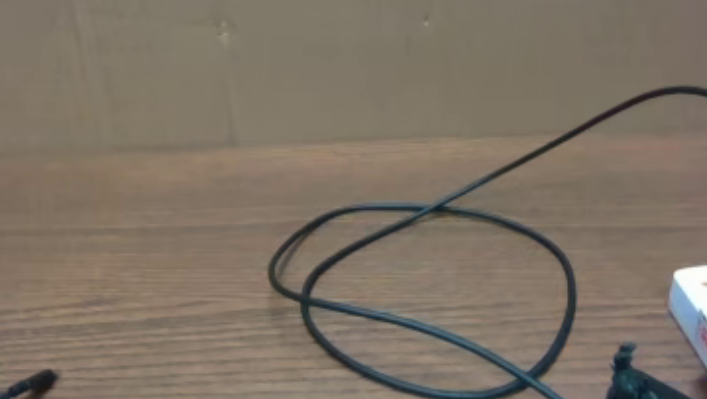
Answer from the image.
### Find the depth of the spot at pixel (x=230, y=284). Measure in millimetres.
The spot at pixel (x=230, y=284) sits about 438 millimetres away.

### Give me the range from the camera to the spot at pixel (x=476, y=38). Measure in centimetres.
The spot at pixel (x=476, y=38) sits about 59.5 centimetres away.

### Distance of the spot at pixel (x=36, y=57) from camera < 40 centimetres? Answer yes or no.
no

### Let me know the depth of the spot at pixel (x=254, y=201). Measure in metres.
It's roughly 0.540 metres from the lens.

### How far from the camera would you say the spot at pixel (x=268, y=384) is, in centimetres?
That's 35.5 centimetres.

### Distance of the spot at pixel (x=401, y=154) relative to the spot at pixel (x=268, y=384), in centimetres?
Straight line: 30.5 centimetres.

